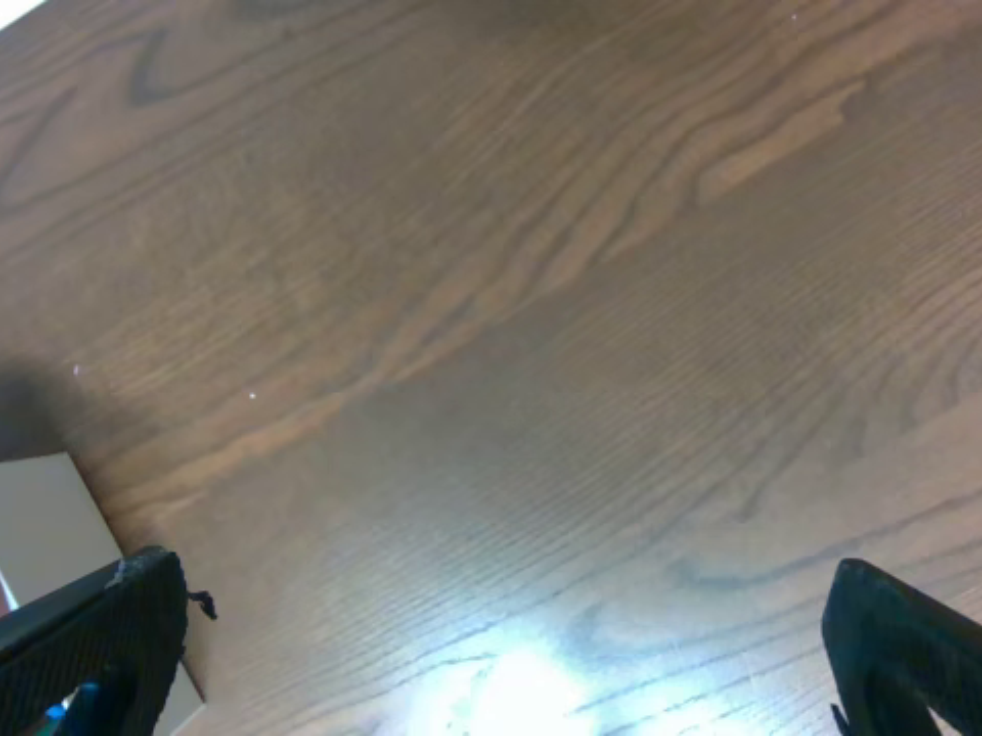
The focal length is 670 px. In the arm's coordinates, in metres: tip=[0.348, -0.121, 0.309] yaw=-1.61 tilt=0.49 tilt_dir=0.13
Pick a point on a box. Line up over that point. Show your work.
Box: pixel (23, 499)
Where the gripper would land: (546, 449)
Error right in the image ≈ -0.303 m
Error up in the image ≈ -0.029 m
Image right, in the arm's axes = (cos(yaw), sin(yaw)) = (cos(-1.61), sin(-1.61)) = (-0.039, -0.999)
Image up, in the arm's axes = (-sin(yaw), cos(yaw)) = (0.999, -0.039)
Move = error right × image right + error up × image up = -0.303 × (-0.039, -0.999) + (-0.029) × (0.999, -0.039) = (-0.017, 0.304) m
Target = tip + move = (0.348, -0.121) + (-0.017, 0.304) = (0.331, 0.183) m
Length of the move = √((-0.017)² + 0.304²) = 0.304 m
Lined up to begin with (within 0.02 m)? 0.304 ≥ 0.02, so no
